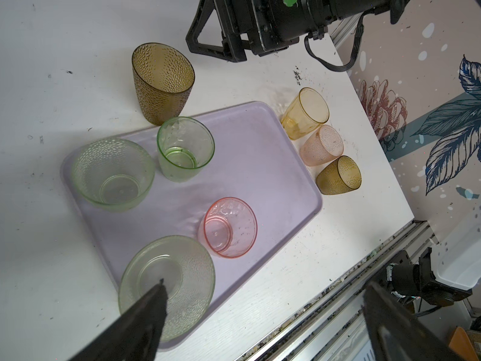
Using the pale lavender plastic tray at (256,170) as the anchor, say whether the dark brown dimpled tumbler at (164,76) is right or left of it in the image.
Left

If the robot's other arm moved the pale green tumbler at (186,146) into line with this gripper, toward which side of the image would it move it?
Right

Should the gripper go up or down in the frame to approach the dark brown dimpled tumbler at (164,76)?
Up

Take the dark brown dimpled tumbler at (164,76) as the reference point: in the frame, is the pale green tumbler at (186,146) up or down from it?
Down

